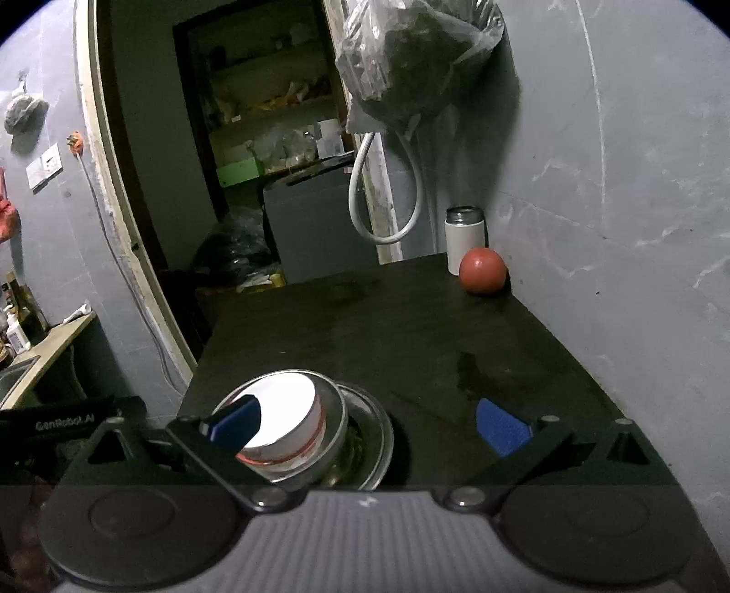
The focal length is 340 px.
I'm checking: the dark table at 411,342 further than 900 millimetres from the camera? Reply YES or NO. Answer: NO
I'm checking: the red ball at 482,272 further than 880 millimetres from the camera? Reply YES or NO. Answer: NO
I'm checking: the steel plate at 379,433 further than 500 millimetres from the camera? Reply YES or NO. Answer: NO
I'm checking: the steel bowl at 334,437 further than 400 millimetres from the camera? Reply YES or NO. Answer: NO
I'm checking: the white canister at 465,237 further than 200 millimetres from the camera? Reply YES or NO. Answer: YES
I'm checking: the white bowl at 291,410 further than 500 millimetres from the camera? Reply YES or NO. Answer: NO
